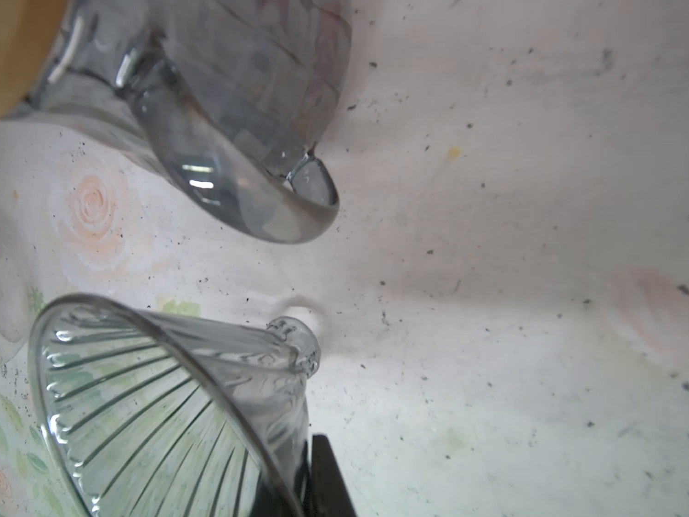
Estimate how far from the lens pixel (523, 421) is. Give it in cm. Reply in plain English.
Pixel (523, 421) is at a depth of 13.5 cm.
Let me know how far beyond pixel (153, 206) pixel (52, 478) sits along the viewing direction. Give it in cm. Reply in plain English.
The extra depth of pixel (52, 478) over pixel (153, 206) is 8.3 cm.
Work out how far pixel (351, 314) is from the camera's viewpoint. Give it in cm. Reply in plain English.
The distance between the lens and pixel (351, 314) is 14.7 cm.
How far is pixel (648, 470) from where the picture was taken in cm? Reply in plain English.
By my estimate, pixel (648, 470) is 12.6 cm from the camera.
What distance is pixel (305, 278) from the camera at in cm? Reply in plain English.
Looking through the camera, pixel (305, 278) is about 15.0 cm away.
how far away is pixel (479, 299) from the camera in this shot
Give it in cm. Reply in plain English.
From the lens, pixel (479, 299) is about 13.2 cm away.
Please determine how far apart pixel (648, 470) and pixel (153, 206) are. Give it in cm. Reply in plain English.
The direct distance between pixel (648, 470) and pixel (153, 206) works out to 24.9 cm.
